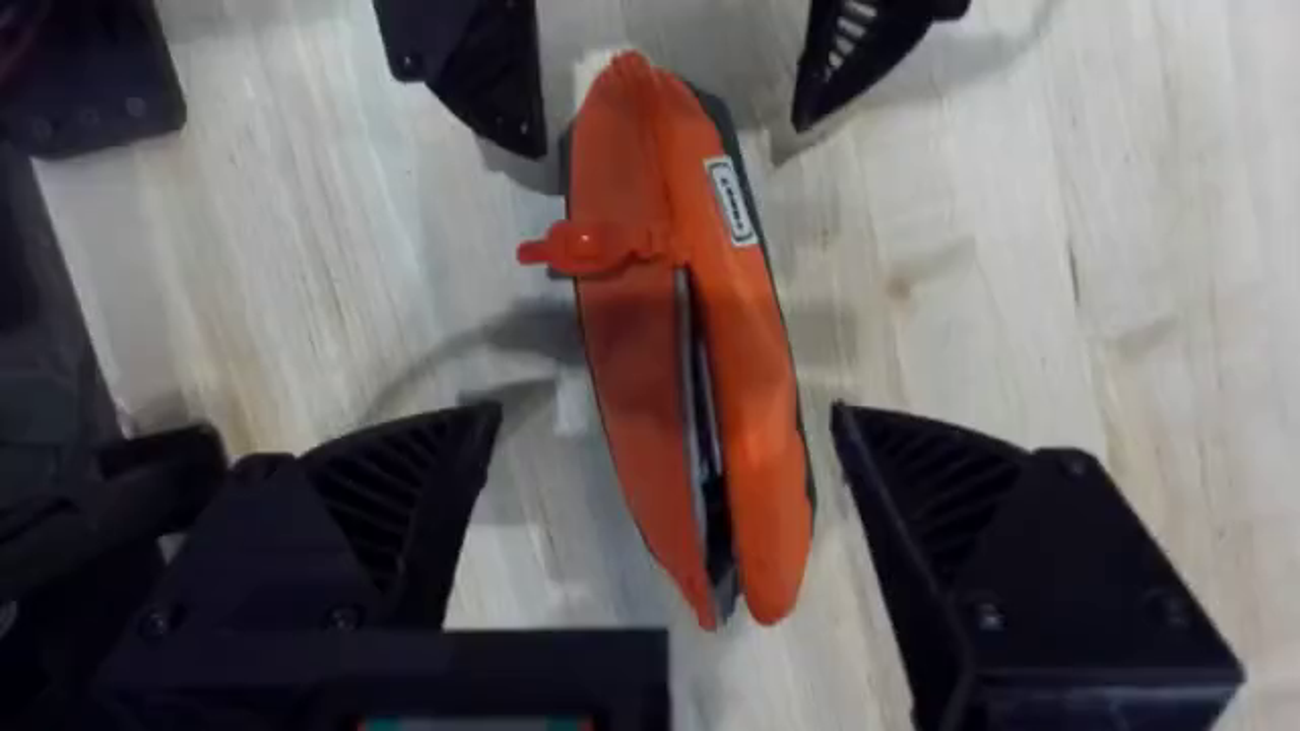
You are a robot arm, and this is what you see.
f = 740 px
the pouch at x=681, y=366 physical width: 3.2 in
